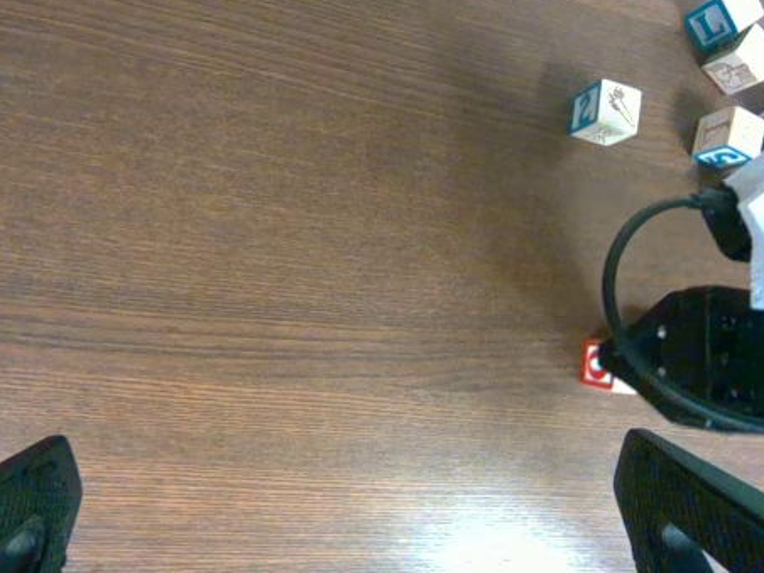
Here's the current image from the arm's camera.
How far is the red block at (597, 365) to the blue-sided block at (605, 112) (cm)? Leave out the unit. Answer: 16.3
the blue-sided block at (605, 112), width
Answer in cm. Leave out the unit. Answer: 4.2
What is the depth value of the blue-sided block at (605, 112) (cm)? Leave out the unit. Answer: 34.7
